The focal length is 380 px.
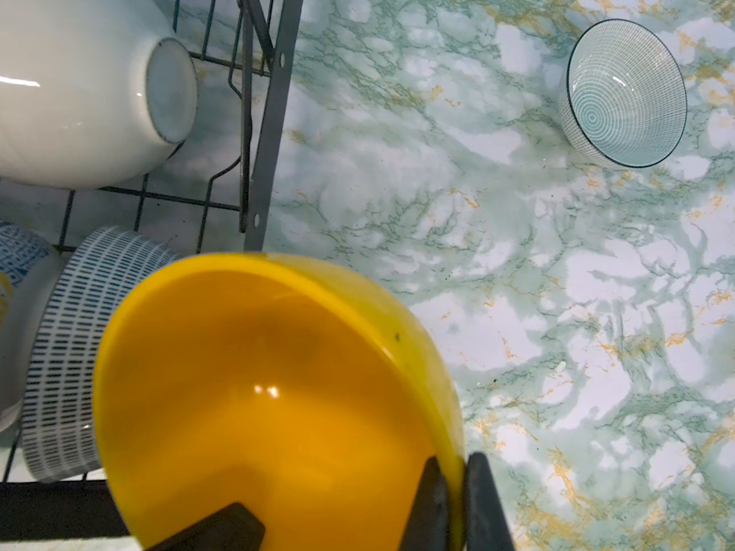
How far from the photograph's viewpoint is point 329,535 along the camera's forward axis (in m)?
0.14

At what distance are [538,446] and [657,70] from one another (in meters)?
0.32

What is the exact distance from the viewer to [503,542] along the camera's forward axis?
6.6 centimetres

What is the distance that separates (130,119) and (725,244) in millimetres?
505

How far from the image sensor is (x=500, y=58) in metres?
0.33

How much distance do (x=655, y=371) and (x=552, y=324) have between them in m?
0.12

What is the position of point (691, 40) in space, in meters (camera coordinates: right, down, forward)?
(0.350, -0.240, 0.347)

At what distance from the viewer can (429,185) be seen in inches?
12.28

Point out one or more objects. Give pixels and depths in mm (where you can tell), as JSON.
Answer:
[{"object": "dish rack", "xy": [281, 75]}, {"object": "marble-patterned table", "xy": [522, 281], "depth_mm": 315}]

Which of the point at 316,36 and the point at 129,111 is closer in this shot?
the point at 129,111

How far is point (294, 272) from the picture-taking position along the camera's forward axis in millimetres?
98

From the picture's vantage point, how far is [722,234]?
337 mm

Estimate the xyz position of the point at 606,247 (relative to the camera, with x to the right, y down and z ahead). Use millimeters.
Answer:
(226, -25, 324)

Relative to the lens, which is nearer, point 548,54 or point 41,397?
point 41,397

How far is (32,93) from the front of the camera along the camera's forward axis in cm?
18.8

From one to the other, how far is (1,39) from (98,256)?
84 millimetres

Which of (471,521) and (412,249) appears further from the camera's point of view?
(412,249)

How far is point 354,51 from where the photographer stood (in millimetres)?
312
